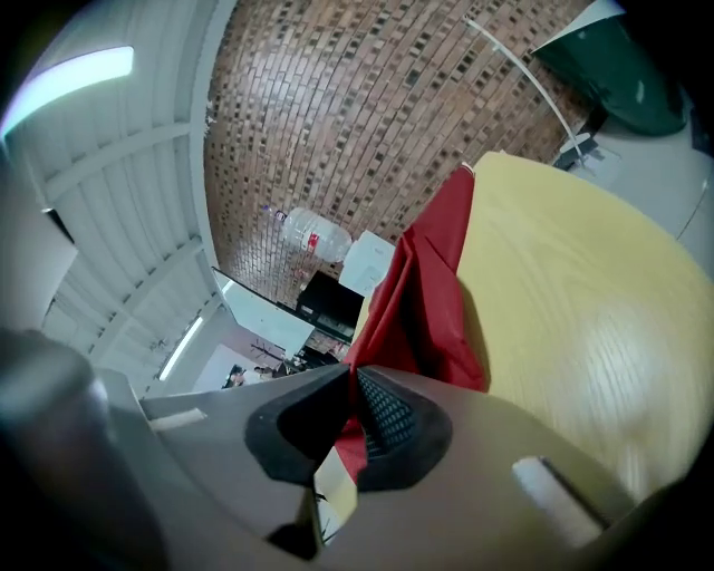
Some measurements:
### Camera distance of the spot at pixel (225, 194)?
124.2 centimeters

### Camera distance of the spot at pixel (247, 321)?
165.9 centimeters

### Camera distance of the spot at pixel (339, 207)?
114.2 centimeters

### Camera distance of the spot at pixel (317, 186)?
106.5 centimeters

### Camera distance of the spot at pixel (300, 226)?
96.3 centimeters

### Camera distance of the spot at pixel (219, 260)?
200.2 centimeters

